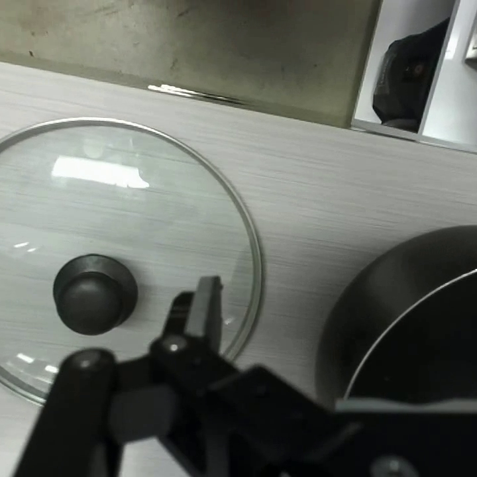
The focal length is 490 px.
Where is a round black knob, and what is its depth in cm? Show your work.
Pixel: (96, 292)
Edge pixels: (56, 304), (135, 282)
Size in pixels = √((135 - 56)² + (304 - 282)²) = 82 px
Actual size ≈ 5.4 cm
Distance from the camera = focal length · actual size / size in pixels = 490 · 5.4 / 82 = 32.3 cm
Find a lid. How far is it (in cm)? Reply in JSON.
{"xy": [93, 216], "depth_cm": 36.8}
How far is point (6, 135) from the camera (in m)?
0.340
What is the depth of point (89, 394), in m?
0.097
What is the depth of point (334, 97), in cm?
120.9
